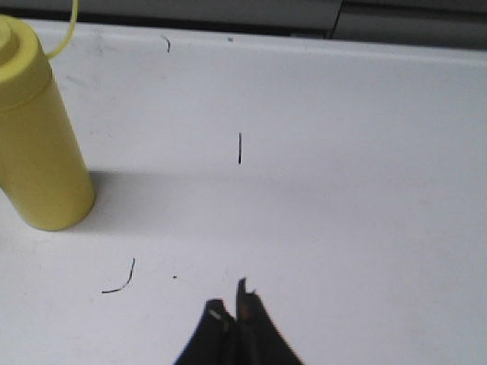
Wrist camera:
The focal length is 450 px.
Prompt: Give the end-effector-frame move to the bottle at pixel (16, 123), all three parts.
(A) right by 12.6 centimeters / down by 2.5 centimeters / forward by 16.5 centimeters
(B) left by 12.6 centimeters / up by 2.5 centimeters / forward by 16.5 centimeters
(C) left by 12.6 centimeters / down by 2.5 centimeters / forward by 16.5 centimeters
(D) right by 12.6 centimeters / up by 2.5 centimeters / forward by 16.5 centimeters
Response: B

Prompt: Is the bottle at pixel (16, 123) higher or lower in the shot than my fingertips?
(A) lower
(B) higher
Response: B

